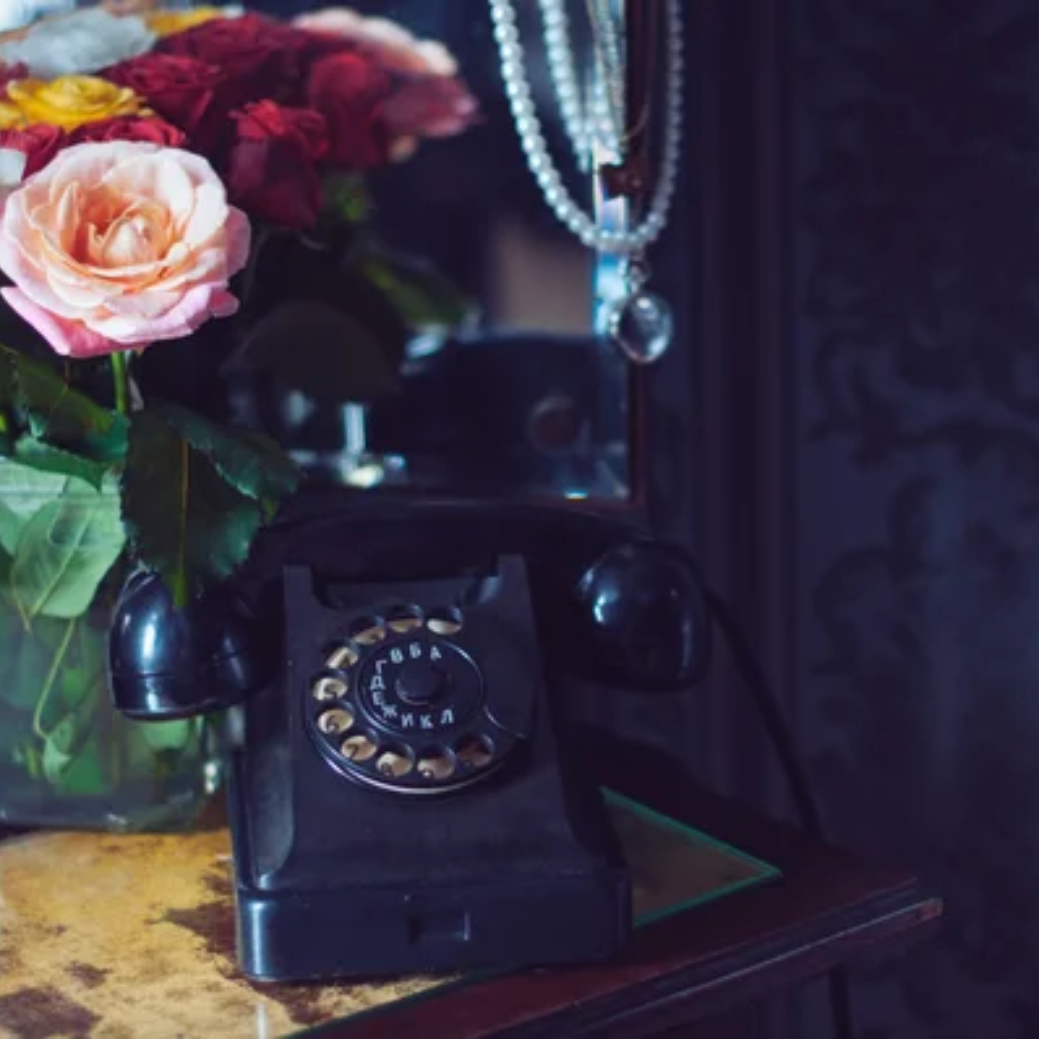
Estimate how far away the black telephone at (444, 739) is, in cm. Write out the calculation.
Opposite edges: (108, 657), (709, 657)
Actual size across the line of sight ≈ 25.9 cm
Size in the image = 709 - 108 = 601 px
Focal length ≈ 1790 px
Depth = focal length · actual size / size in the image = 1790 · 25.9 / 601 = 77.1 cm
